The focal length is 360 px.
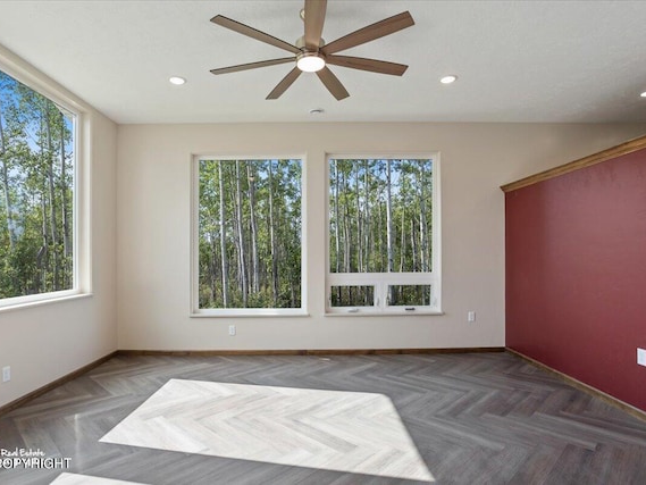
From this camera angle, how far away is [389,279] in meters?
4.50

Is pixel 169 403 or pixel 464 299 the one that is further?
pixel 464 299

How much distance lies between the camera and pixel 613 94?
3628mm

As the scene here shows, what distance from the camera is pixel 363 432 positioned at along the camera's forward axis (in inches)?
98.1

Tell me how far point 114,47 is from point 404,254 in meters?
3.60

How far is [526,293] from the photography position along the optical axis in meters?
4.12

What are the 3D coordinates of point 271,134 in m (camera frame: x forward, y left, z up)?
(4.35, 0.63, 1.32)

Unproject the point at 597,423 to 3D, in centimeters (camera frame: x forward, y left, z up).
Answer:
(270, -201, -132)

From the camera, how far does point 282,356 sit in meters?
4.26

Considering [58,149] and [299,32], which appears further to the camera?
[58,149]

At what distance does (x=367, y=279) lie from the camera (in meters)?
4.47

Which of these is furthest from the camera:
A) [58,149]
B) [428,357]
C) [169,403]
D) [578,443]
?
[428,357]

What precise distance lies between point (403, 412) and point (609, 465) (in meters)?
1.23

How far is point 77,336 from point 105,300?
1.83 feet

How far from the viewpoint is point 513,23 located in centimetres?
248

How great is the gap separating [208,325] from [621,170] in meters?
4.30

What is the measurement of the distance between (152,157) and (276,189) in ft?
5.07

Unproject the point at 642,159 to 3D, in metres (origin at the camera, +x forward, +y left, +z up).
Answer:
(2.81, -2.42, 0.63)

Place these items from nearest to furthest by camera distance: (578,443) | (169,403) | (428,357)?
(578,443)
(169,403)
(428,357)

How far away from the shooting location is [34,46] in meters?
2.64

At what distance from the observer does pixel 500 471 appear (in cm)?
210

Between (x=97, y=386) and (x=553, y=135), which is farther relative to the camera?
(x=553, y=135)

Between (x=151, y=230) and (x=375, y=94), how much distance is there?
2996 mm
